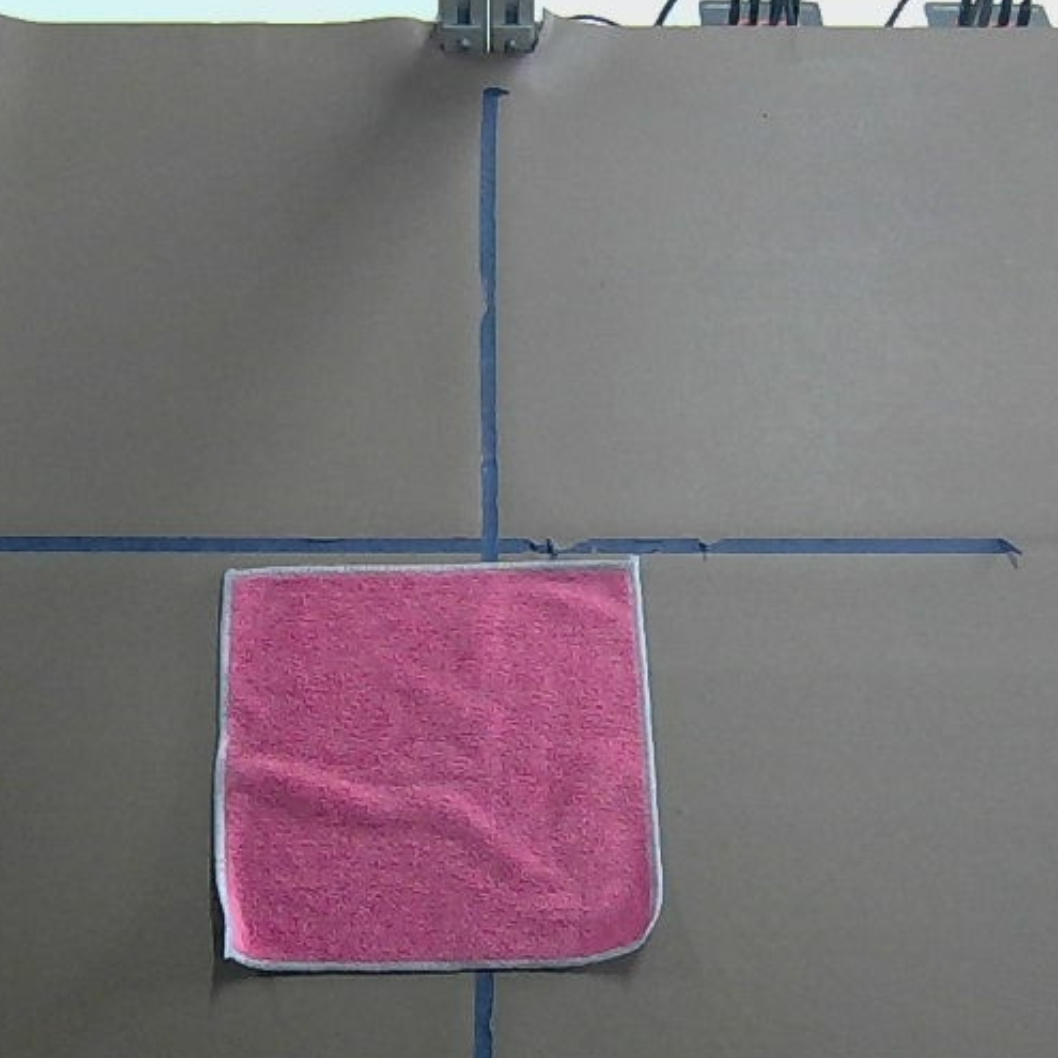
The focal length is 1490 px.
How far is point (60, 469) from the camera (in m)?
0.916
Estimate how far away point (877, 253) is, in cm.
97.5
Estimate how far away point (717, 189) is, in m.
0.990
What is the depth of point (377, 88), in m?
1.022
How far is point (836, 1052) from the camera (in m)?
0.791
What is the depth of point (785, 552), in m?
0.898
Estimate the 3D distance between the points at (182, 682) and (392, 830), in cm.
15.4
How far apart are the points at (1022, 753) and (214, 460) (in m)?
0.513
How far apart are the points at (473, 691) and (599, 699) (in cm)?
7.3
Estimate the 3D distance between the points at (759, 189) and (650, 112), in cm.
9.9
